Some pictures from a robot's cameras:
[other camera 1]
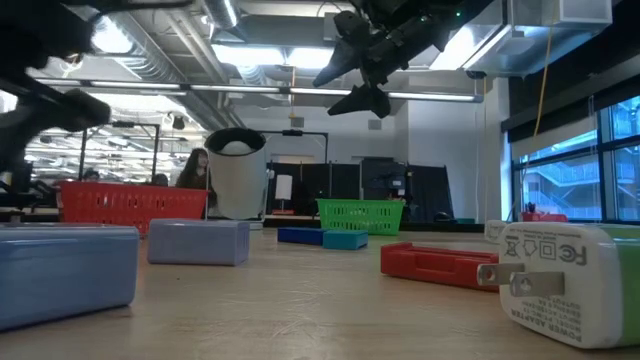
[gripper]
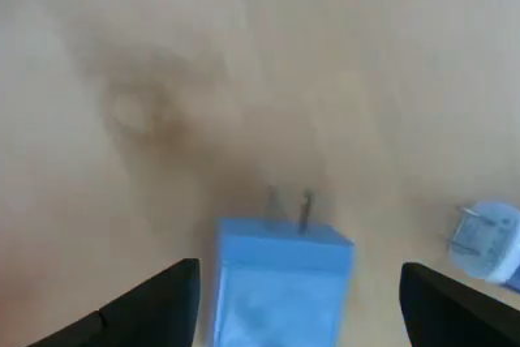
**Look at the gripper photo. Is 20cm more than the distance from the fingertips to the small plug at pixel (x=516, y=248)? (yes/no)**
yes

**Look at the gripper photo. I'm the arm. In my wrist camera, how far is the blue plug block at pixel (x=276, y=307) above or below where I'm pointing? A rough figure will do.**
The blue plug block at pixel (x=276, y=307) is 2cm down.

